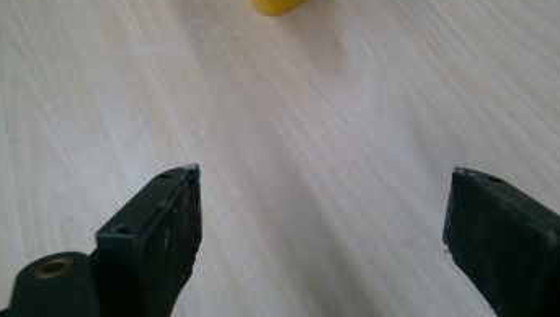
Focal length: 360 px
1. How far into the scene is the spot at x=275, y=8, counting from the camera? Tell me briefly.
Around 8.3 in.
2. Depth estimate for the spot at x=358, y=175, please. Tell me briefly.
The spot at x=358, y=175 sits about 7.1 in away.
3. What's the distance to the spot at x=56, y=38 from the camera position? Tell me briefly.
Close to 8.8 in.
4. Quick sanity check: the spot at x=265, y=62 more than 4.3 in out from the camera?
Yes.
